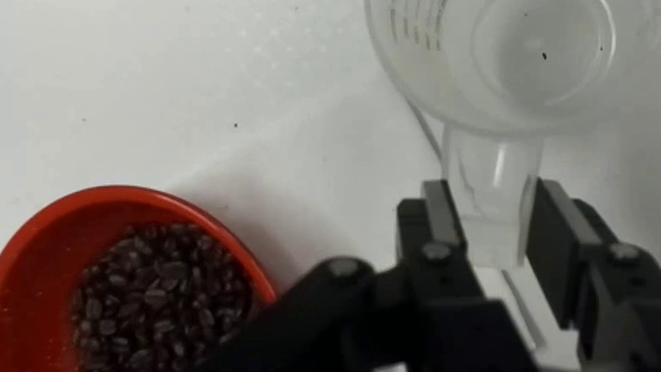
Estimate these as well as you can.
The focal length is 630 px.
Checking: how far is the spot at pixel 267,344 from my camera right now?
Around 10.2 cm.
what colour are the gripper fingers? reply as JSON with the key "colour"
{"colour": "black"}
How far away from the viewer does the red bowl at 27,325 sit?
Around 34.0 cm.
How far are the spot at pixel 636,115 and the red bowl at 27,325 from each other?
Around 31.4 cm.
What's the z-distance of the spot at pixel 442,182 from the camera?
Around 16.1 cm.
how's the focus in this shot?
The image is somewhat soft, with the gripper in the foreground looking blurry.
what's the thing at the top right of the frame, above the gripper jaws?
It's a clear plastic cup-like container with printed markings on its side.
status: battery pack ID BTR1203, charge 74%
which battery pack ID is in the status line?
BTR1203
